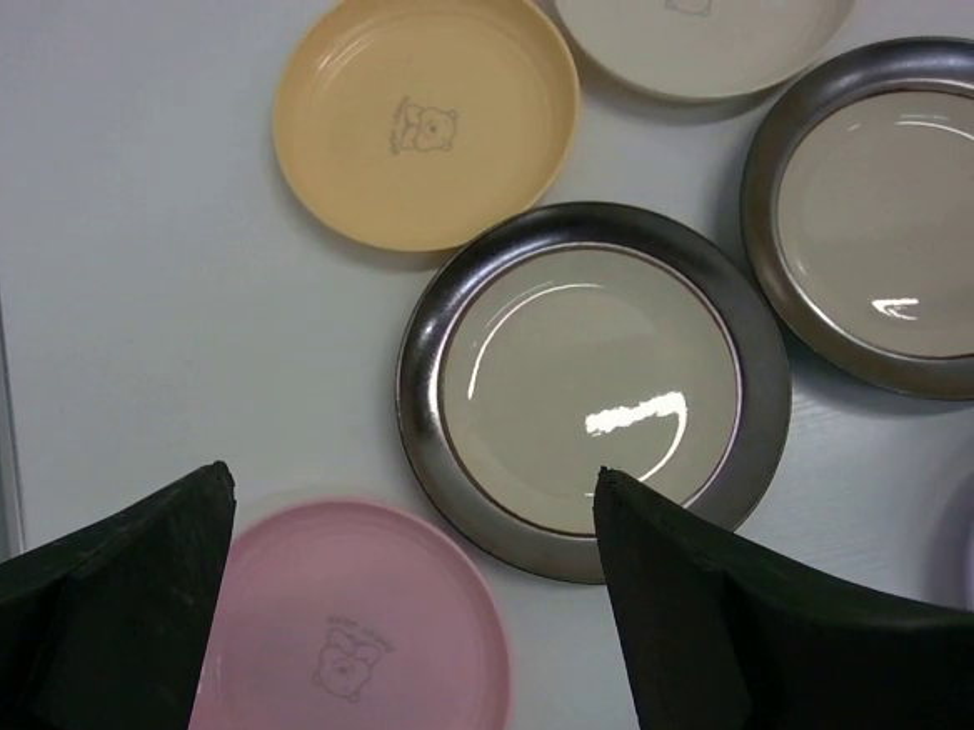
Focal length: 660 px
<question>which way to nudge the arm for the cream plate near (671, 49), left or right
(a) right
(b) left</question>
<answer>a</answer>
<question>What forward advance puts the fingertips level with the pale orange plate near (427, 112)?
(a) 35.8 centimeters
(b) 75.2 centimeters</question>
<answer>a</answer>
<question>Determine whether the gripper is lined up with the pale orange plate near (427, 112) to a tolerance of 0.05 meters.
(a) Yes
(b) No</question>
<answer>b</answer>
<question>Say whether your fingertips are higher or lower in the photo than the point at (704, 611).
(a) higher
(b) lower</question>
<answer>a</answer>
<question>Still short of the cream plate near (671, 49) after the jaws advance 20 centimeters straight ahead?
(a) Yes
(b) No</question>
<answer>a</answer>
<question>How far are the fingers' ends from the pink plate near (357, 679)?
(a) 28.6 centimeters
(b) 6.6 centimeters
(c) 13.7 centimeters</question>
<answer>a</answer>
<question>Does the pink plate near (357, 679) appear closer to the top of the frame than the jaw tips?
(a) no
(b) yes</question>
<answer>a</answer>
